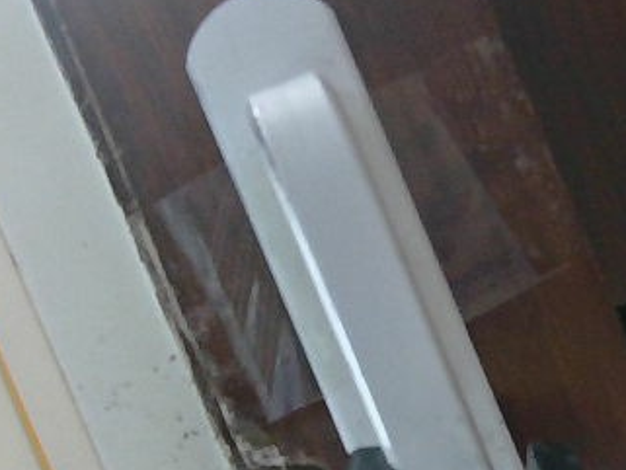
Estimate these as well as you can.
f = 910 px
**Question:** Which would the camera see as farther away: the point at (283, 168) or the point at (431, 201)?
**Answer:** The point at (431, 201).

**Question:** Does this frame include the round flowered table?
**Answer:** No.

